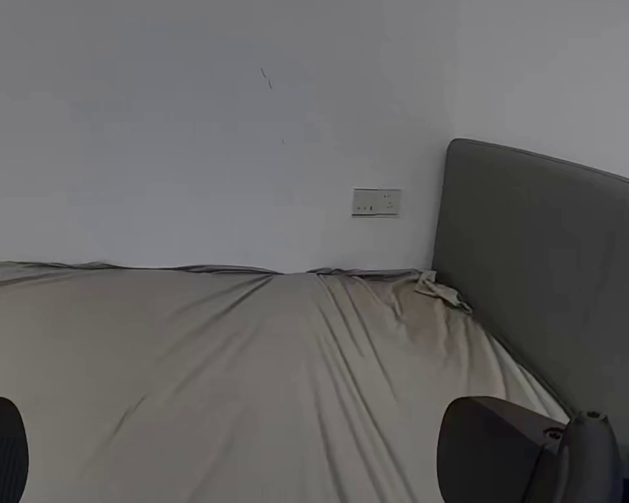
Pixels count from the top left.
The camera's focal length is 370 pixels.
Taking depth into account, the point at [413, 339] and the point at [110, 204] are 102 centimetres apart.
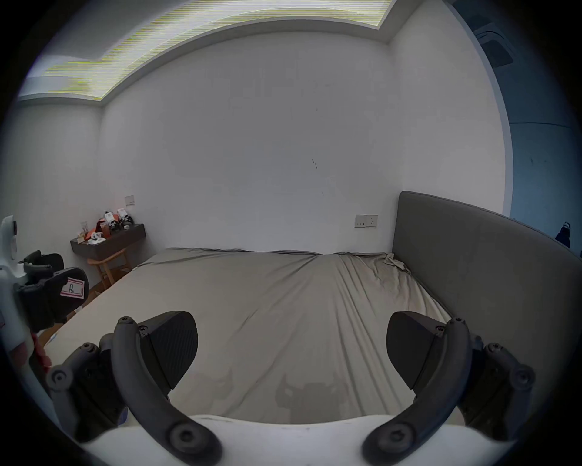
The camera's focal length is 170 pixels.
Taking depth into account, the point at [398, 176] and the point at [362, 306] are 96 centimetres apart.
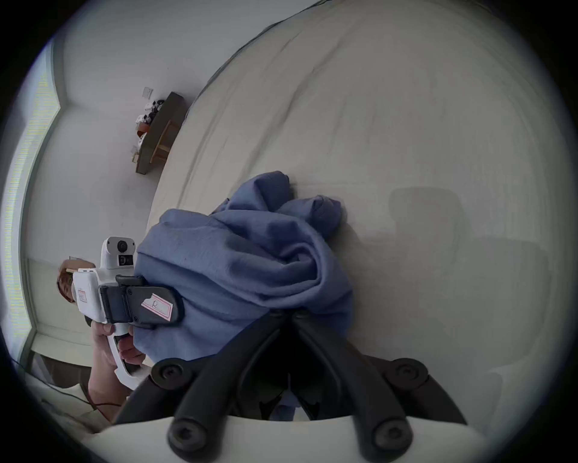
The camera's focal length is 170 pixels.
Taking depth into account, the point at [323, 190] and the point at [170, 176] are 68 centimetres apart.
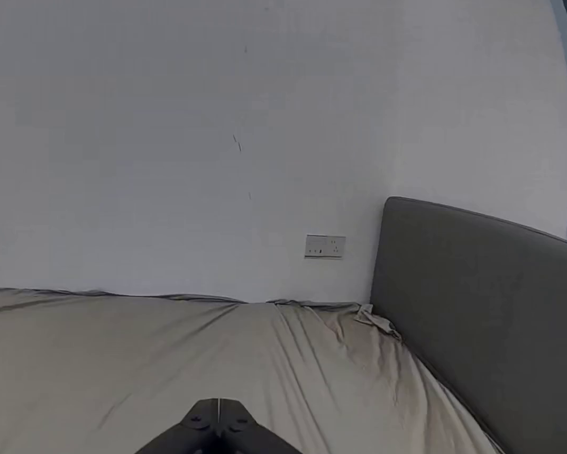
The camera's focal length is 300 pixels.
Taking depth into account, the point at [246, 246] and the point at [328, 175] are 45 centimetres apart.
